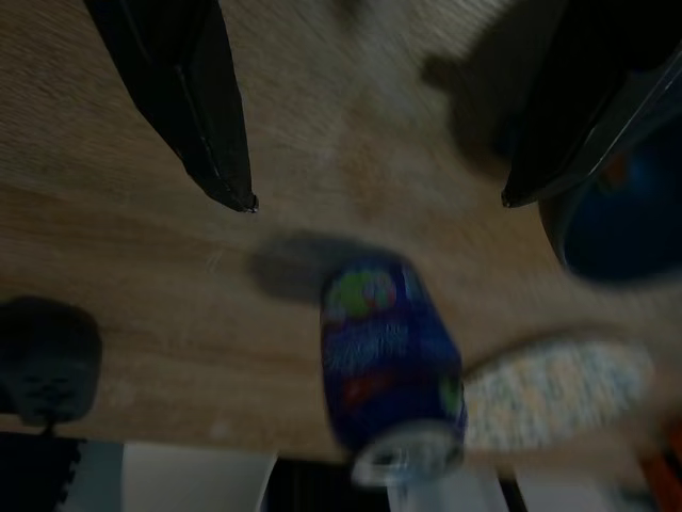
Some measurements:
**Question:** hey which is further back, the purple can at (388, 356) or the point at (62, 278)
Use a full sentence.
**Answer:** Comparing the point at (62, 278) and the purple can at (388, 356), the more distant object is the point at (62, 278).

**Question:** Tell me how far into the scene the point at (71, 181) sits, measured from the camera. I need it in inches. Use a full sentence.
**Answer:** The point at (71, 181) sits 8.5 inches from the camera.

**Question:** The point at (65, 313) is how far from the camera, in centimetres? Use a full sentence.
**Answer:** From where the picture was taken, the point at (65, 313) is about 27.6 centimetres away.

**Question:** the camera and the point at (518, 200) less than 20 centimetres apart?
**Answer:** yes

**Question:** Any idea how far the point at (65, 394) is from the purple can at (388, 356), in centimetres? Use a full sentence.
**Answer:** The Euclidean distance from the point at (65, 394) to the purple can at (388, 356) measures 22.5 centimetres.

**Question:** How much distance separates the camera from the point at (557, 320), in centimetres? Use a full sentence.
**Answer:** The point at (557, 320) is at a depth of 35.3 centimetres.

